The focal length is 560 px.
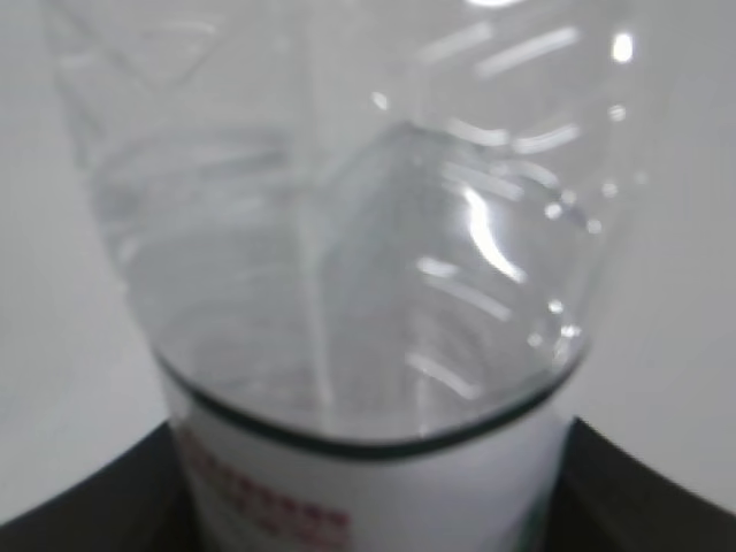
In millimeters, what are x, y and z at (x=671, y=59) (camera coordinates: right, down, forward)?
(193, -126, 365)

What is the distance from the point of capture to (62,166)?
11.82 inches

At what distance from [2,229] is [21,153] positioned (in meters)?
0.04

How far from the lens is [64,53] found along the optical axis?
301 mm

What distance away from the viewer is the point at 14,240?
0.881 ft

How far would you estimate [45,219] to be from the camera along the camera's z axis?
28.8 centimetres

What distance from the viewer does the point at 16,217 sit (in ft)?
0.89

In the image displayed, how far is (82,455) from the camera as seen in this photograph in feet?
1.03

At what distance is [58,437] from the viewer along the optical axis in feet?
0.98

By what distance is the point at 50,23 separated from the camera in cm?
29.0

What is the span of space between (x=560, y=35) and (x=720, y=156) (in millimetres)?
126

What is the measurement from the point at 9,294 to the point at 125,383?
11.1 cm

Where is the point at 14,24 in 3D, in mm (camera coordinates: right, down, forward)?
(-168, -108, 267)

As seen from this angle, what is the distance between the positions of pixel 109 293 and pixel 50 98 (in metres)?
0.12

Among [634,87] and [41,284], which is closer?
[41,284]

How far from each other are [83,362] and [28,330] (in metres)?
0.05

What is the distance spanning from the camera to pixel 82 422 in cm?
31.7

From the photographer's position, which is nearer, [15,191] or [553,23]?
[15,191]

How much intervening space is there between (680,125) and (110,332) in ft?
1.24

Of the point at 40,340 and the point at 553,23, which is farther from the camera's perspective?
the point at 553,23

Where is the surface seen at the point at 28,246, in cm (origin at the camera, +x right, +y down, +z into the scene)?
(-16.7, -0.4, 27.7)
